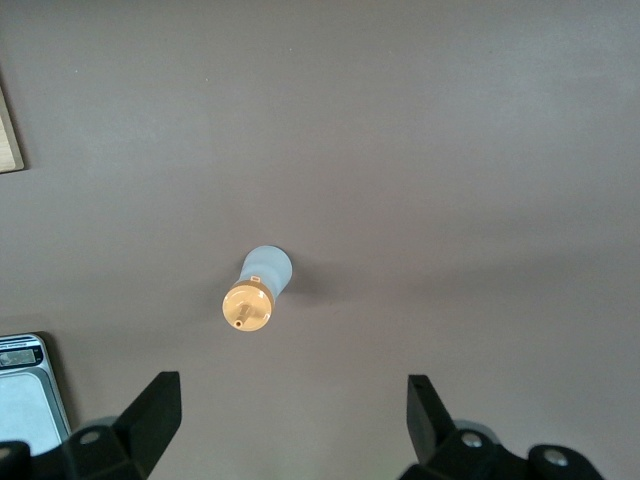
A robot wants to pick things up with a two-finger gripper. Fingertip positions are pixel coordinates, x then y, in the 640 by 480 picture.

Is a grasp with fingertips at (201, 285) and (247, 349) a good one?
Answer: No

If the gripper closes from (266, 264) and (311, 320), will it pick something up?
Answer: No

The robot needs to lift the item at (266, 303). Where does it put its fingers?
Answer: [[221, 283], [281, 314]]

